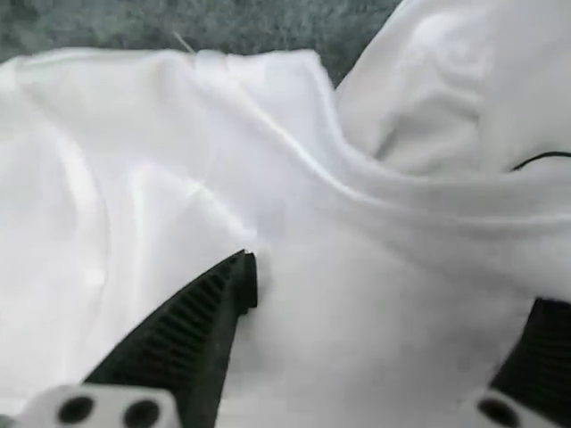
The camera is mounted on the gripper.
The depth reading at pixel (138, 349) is 10.3 centimetres.
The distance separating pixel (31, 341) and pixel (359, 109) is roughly 15.1 centimetres.
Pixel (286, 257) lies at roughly 15.1 centimetres from the camera.
